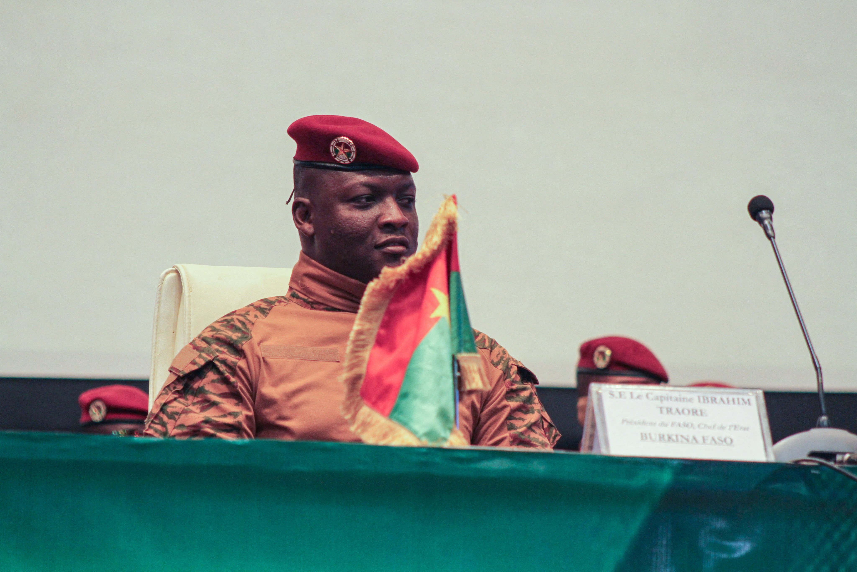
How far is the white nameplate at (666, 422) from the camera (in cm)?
667.7
